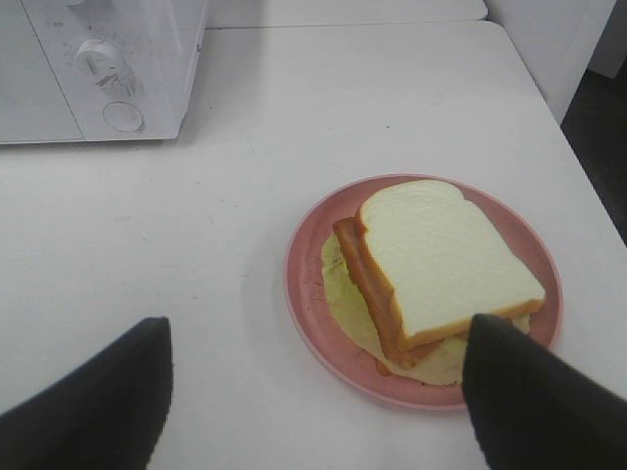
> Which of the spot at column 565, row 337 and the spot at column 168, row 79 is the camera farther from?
The spot at column 168, row 79.
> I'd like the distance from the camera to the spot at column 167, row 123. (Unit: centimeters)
50.1 centimetres from the camera.
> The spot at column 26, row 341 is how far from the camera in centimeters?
Roughly 39.5 centimetres.
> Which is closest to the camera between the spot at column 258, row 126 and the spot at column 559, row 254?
That's the spot at column 559, row 254.
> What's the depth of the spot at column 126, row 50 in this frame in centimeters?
Somewhere near 43.8 centimetres.
